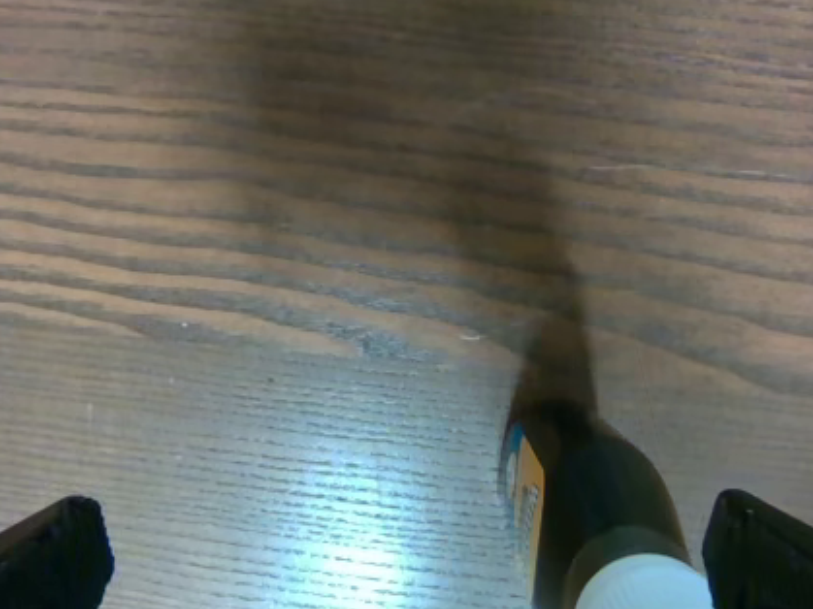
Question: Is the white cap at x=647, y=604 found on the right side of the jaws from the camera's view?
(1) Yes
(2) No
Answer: 1

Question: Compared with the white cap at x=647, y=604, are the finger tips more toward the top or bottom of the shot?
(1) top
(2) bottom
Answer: 1

